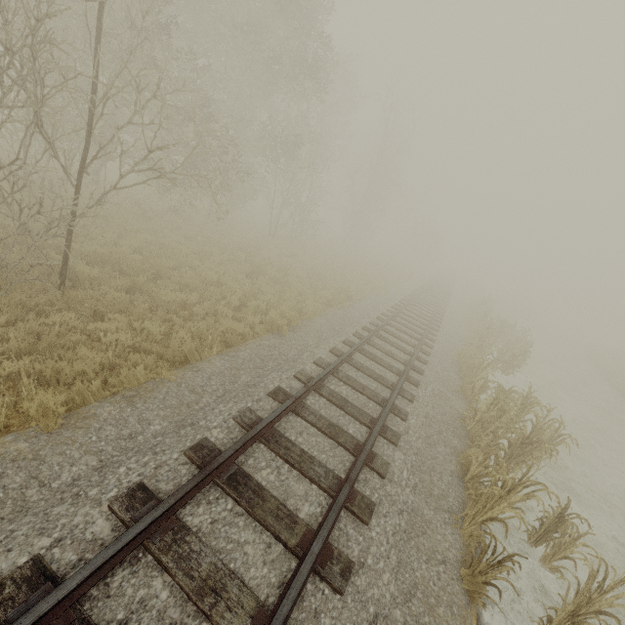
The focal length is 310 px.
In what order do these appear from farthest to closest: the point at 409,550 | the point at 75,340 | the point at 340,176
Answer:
1. the point at 340,176
2. the point at 75,340
3. the point at 409,550

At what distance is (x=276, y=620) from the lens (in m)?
2.81

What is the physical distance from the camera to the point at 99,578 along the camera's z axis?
2730mm

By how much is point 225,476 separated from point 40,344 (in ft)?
13.2

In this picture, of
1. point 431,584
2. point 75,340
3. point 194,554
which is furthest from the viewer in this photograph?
point 75,340

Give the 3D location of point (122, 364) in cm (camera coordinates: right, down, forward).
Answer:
(-354, 98, 583)

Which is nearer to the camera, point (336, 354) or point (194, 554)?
point (194, 554)

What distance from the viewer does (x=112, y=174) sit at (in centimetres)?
1989

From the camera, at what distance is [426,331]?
13.2 meters

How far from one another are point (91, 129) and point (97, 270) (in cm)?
343

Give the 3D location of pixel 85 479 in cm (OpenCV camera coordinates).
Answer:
(-257, 190, 354)

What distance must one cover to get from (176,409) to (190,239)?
11.4 metres

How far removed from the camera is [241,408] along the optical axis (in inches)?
211

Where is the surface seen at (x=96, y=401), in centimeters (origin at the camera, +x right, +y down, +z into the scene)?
(-333, 137, 480)

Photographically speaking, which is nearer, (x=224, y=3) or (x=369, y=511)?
(x=369, y=511)

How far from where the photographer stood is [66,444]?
3861 mm

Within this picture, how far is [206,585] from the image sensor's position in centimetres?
299

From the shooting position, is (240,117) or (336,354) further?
(240,117)

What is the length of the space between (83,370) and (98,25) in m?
6.08

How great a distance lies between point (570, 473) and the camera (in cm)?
966
